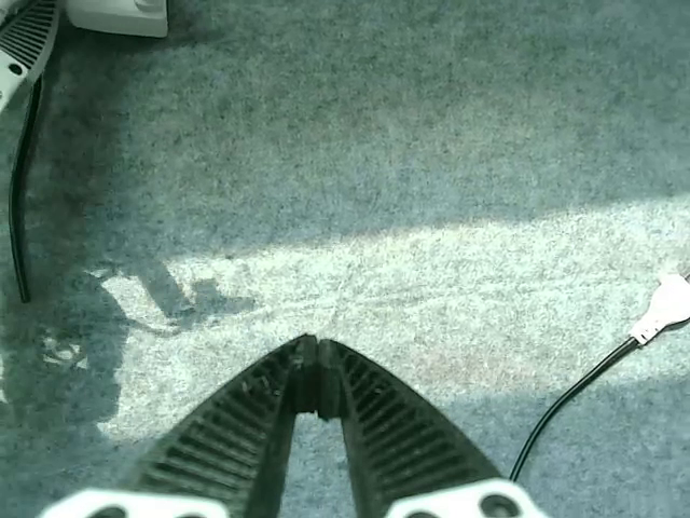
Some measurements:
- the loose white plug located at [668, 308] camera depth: 0.256 metres
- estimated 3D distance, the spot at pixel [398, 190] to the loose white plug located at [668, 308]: 0.155 metres
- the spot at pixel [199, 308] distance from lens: 0.257 metres
